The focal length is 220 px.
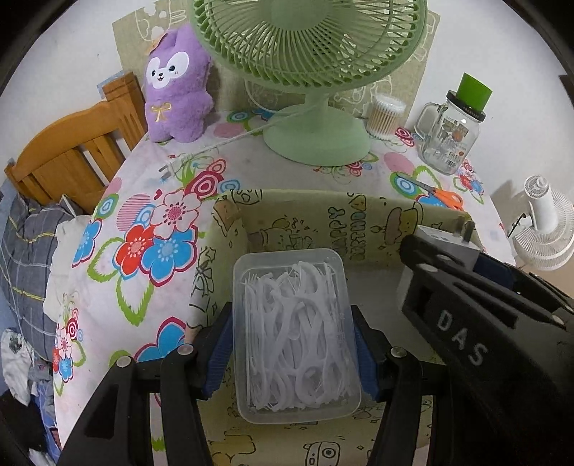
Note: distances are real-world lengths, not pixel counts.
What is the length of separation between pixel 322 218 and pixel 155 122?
342 millimetres

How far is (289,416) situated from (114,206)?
0.347 metres

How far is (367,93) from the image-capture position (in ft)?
1.065

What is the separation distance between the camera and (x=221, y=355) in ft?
0.267

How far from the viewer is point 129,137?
0.353m

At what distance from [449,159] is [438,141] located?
0.118 feet

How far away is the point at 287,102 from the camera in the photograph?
35.1 cm

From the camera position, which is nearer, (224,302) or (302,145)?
(224,302)

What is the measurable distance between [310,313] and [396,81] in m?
0.440

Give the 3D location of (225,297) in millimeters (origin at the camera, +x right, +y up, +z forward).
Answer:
(-38, -28, 125)

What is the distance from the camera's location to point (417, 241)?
0.113 m

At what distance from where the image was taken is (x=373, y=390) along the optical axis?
6.2 centimetres

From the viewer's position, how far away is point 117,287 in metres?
0.197

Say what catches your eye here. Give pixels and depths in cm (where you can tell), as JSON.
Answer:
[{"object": "wooden chair", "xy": [71, 150]}, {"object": "yellow cartoon-print storage box", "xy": [301, 219], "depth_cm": 14.9}, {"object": "charger", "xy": [448, 240], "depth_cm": 10.8}]

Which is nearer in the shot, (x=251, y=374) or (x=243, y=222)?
(x=251, y=374)

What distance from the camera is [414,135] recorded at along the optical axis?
35.8 cm

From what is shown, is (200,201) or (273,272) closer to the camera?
(273,272)

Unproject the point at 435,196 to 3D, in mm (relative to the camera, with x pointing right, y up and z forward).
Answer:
(222, 83, 275)
